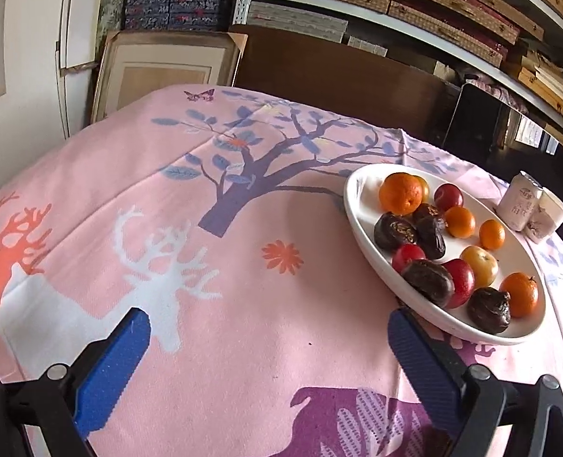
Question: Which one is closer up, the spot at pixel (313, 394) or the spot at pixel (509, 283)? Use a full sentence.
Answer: Between the spot at pixel (509, 283) and the spot at pixel (313, 394), the nearer to the camera turns out to be the spot at pixel (313, 394).

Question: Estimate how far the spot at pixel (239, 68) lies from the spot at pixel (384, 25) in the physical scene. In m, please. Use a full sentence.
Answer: The 3D distance between the spot at pixel (384, 25) and the spot at pixel (239, 68) comes to 0.605 metres.

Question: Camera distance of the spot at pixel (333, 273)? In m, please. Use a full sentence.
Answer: From the viewpoint of this photo, the spot at pixel (333, 273) is 0.224 metres away.

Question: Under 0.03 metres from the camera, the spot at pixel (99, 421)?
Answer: No.

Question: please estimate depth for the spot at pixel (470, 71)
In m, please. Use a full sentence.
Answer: From where the picture was taken, the spot at pixel (470, 71) is about 0.955 metres away.

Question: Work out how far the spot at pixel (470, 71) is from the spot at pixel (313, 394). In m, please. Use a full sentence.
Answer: A straight line from the spot at pixel (470, 71) to the spot at pixel (313, 394) would be 1.396 metres long.

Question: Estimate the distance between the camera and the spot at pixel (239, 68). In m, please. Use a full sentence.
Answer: The picture puts the spot at pixel (239, 68) at a depth of 1.035 metres.

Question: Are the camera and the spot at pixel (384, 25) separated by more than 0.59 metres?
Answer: Yes.

